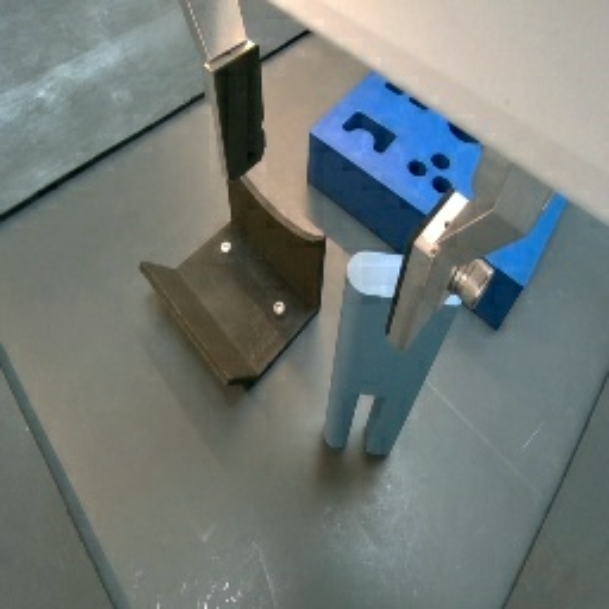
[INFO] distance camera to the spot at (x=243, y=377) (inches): 11
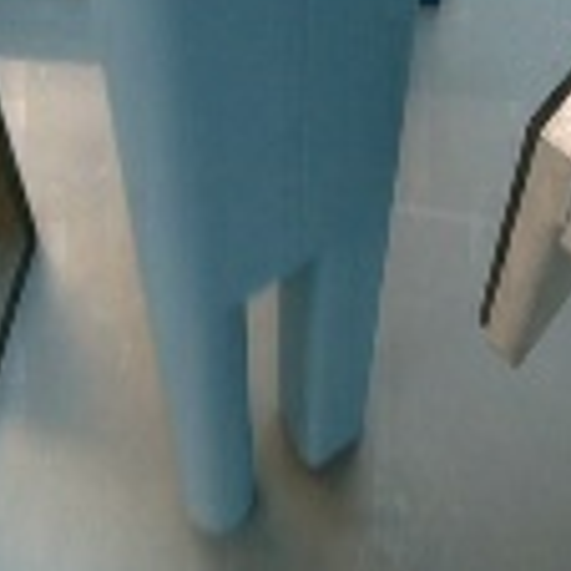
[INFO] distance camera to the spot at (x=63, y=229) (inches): 10
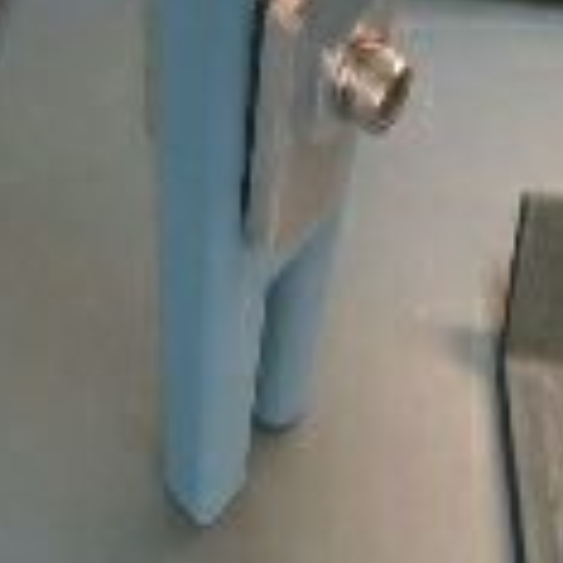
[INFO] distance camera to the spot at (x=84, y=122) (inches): 12
